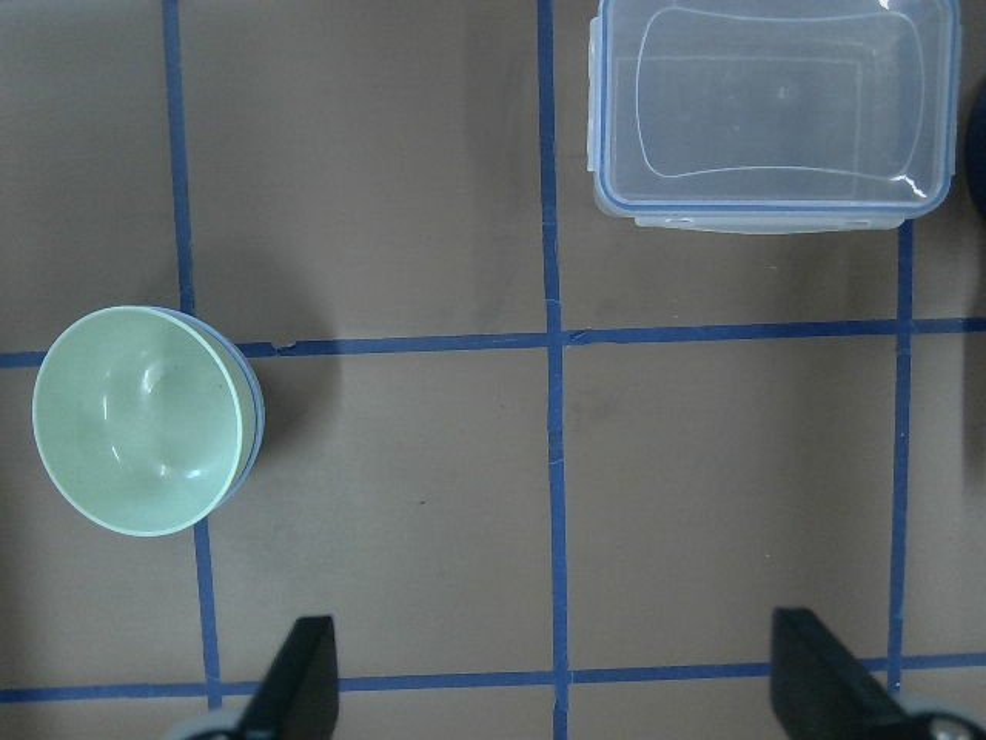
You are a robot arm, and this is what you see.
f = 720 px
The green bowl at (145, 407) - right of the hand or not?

Nope

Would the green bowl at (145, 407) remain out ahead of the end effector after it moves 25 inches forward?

Nope

